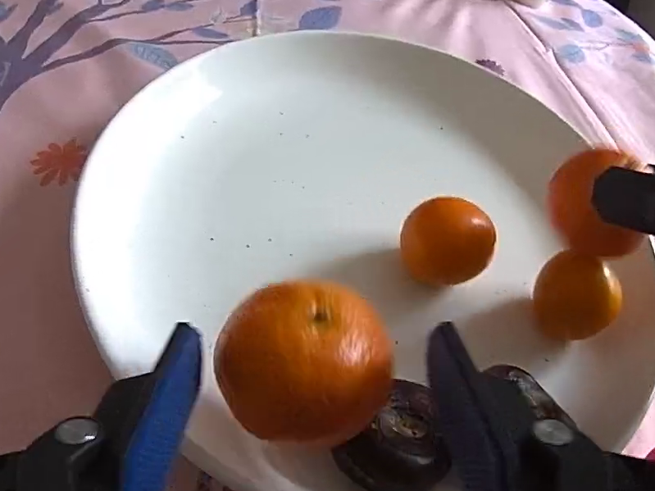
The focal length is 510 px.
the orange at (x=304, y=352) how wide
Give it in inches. 1.5 inches.
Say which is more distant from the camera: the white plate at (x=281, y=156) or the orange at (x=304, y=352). The white plate.
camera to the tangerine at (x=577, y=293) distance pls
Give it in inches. 6.9 inches.
